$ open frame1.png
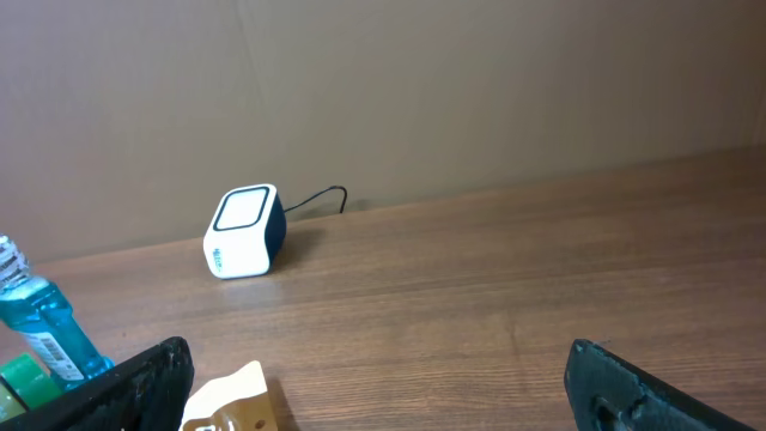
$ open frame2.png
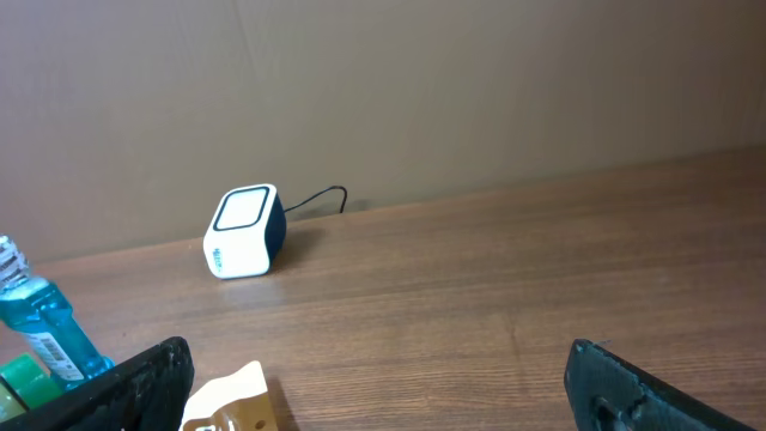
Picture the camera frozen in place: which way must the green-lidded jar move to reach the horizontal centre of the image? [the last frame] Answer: right
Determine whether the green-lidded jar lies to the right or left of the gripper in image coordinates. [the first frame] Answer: left
